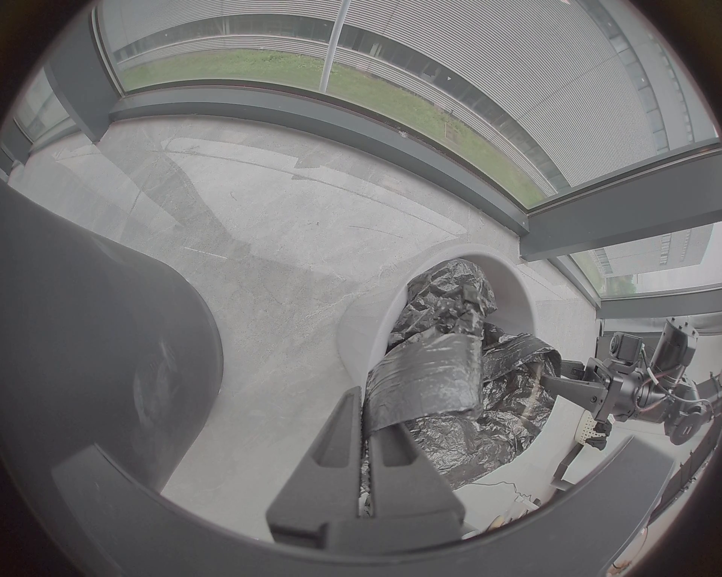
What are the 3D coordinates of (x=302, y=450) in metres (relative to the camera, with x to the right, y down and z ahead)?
(-0.116, 0.319, 0.309)

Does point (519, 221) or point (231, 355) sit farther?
point (519, 221)

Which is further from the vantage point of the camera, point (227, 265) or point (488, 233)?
point (488, 233)

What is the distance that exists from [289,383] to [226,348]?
0.413 feet

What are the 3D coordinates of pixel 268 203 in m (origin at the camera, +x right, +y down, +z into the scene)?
(-0.170, -0.159, 0.321)

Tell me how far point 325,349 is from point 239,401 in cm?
18.6

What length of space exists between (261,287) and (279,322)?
6.6 centimetres

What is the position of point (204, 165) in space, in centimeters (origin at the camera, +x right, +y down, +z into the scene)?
(-31.1, -24.7, 28.0)

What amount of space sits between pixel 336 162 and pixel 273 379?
0.44m

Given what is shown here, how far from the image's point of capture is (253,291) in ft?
1.01

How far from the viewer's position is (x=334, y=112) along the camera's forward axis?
326 millimetres

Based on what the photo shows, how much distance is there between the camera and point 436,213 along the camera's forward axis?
43.6cm

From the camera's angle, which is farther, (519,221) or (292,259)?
(519,221)

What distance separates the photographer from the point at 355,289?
14.31 inches

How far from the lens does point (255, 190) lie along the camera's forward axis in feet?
1.03

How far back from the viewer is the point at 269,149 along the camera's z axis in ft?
1.06

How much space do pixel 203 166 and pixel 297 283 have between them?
0.31m

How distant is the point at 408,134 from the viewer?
37.6cm

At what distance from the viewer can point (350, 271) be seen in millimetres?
362

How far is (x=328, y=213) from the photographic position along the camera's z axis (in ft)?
1.16

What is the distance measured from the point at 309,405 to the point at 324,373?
6.9cm
